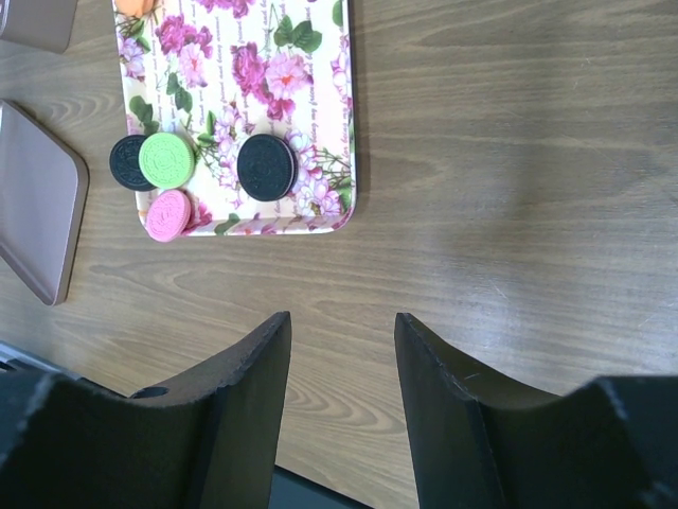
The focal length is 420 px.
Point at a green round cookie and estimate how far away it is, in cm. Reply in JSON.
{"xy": [165, 156], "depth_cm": 32.7}
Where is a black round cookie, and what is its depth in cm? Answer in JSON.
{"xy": [267, 163], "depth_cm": 28.3}
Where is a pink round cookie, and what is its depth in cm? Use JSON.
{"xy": [167, 216], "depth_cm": 33.6}
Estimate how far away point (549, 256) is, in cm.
22.1
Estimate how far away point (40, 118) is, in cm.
44.4
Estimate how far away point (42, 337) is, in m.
0.514
